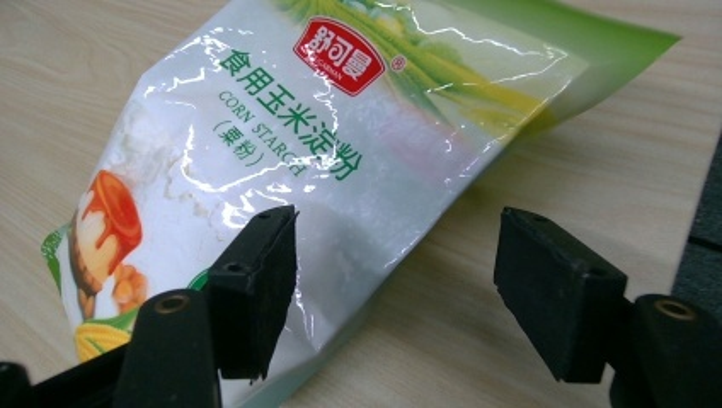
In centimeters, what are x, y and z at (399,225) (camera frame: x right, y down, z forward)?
(1.2, 0.6, 11.2)

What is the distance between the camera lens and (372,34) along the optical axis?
12.4cm

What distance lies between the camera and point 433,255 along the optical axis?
140mm

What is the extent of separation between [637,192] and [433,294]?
8.0cm

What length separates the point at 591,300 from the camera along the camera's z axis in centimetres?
6.5

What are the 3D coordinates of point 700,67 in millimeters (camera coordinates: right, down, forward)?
(127, -51, 137)

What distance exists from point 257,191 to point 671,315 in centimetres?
10.3

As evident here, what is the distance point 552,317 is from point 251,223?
6.6cm

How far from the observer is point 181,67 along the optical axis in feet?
0.442

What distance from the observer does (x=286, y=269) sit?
8.4 cm

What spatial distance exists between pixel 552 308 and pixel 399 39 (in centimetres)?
9.2

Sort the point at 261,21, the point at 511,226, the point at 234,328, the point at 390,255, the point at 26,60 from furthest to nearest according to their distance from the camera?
1. the point at 26,60
2. the point at 261,21
3. the point at 390,255
4. the point at 511,226
5. the point at 234,328

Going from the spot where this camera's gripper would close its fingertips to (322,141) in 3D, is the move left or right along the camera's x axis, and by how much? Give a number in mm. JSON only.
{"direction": "left", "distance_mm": 21}

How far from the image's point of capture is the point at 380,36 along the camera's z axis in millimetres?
123

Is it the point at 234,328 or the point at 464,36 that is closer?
the point at 234,328

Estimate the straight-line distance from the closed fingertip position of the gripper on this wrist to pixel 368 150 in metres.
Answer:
0.025

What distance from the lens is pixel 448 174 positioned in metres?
0.111

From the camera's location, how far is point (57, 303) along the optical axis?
179mm

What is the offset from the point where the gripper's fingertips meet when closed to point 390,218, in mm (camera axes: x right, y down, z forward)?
(0, -2, 1)

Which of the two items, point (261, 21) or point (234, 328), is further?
point (261, 21)

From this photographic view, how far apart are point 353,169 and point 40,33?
0.983 feet

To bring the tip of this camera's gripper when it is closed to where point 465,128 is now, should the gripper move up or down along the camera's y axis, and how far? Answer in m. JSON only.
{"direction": "up", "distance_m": 0.030}

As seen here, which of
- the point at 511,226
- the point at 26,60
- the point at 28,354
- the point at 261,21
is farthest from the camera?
the point at 26,60

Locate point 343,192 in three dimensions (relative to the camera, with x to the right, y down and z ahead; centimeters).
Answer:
(-0.5, -0.3, 11.6)

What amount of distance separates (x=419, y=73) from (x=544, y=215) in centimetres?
6.8

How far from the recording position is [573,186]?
135 millimetres

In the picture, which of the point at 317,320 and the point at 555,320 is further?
the point at 317,320
